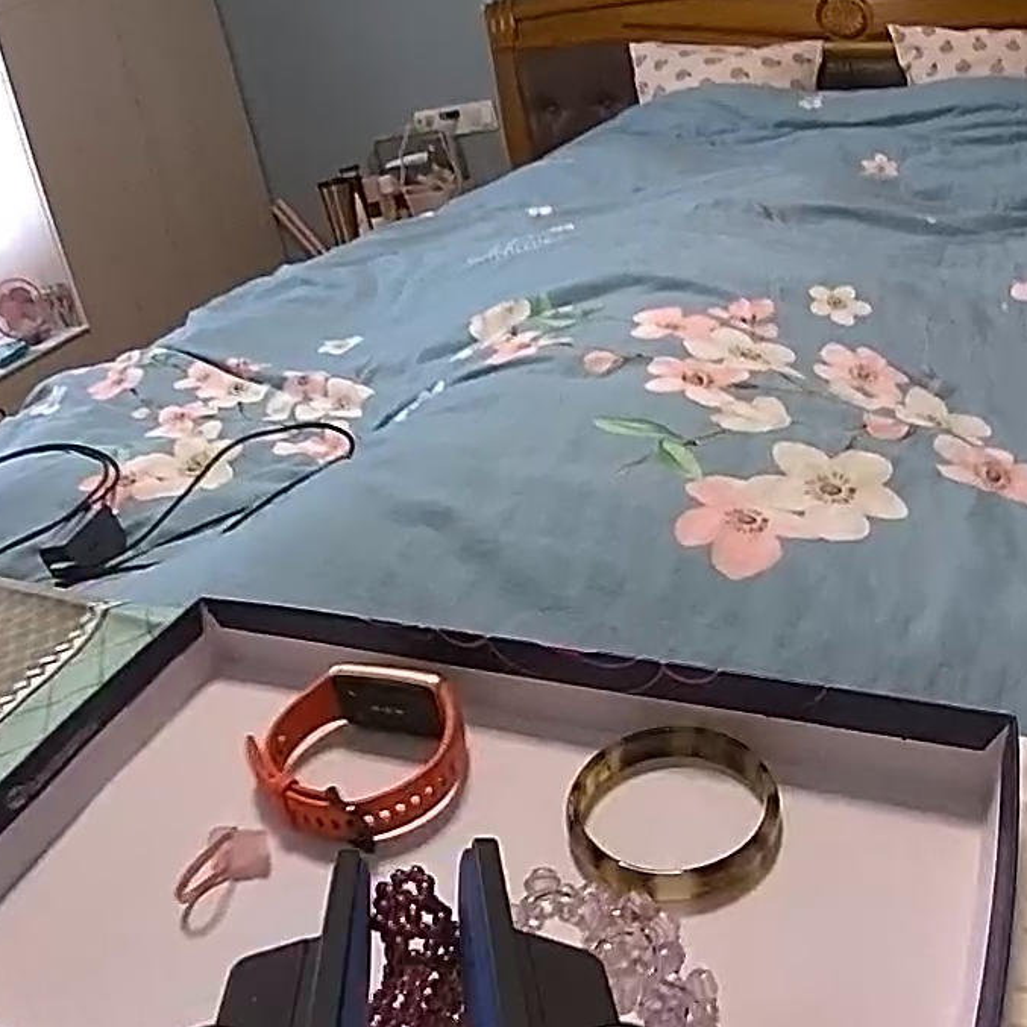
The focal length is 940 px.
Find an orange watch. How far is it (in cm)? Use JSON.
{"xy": [355, 697], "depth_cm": 31.5}
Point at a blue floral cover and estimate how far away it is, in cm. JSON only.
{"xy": [936, 389], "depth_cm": 63.1}
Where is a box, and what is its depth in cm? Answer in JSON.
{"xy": [860, 971], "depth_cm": 20.4}
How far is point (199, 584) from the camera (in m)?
0.581
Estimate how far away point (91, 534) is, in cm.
76.1
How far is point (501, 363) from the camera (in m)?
0.708
